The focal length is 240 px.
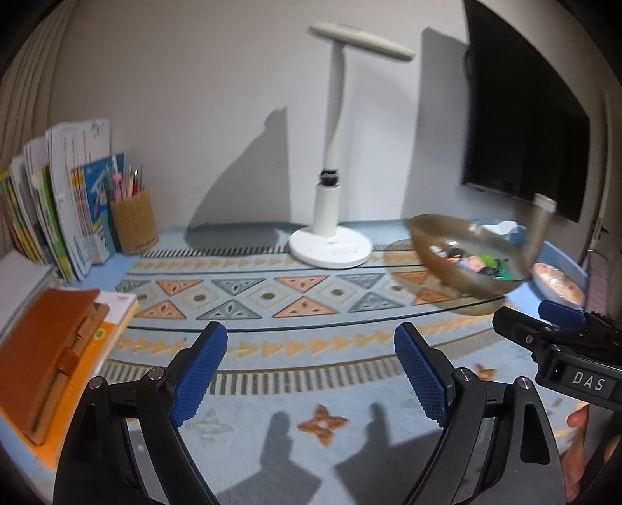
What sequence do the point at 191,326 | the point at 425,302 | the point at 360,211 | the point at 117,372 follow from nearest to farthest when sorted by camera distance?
the point at 117,372 → the point at 191,326 → the point at 425,302 → the point at 360,211

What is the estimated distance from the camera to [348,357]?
9.57 inches

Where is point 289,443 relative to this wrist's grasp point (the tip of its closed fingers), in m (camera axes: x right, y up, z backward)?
(-0.015, -0.119, -0.026)

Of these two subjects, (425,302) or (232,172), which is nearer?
(425,302)

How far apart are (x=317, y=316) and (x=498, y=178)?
53.9 centimetres

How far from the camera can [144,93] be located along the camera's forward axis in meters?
0.328

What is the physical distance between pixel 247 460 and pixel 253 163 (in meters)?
0.486

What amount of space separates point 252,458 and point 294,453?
0.115 feet

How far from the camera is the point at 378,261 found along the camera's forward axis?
432 millimetres

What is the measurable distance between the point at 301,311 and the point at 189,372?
23.9 centimetres

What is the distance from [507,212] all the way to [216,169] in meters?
0.877

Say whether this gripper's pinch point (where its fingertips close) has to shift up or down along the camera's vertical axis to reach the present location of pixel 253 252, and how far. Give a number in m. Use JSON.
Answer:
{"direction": "up", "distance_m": 0.048}

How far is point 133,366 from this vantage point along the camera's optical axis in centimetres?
19.6

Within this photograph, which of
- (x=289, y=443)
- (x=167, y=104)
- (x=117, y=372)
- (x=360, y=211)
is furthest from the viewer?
(x=360, y=211)

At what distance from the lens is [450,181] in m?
0.525

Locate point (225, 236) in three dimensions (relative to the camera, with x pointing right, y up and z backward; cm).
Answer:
(-17.4, 4.9, -48.4)

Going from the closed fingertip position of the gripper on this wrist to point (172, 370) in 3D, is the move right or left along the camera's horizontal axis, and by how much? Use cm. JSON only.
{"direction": "left", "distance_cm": 4.9}

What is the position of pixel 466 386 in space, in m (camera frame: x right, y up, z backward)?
(0.054, -0.043, -0.060)

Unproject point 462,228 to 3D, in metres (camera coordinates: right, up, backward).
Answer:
(0.362, 0.075, -0.475)

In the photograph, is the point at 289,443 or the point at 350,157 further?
the point at 350,157

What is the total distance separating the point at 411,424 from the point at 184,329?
10.81 inches

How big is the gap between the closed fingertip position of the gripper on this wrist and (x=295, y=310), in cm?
18.1

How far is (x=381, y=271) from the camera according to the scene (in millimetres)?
403

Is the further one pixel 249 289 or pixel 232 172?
pixel 232 172

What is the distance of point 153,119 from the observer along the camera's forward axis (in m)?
0.366

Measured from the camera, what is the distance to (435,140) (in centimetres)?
46.8

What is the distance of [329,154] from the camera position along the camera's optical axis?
0.403 meters
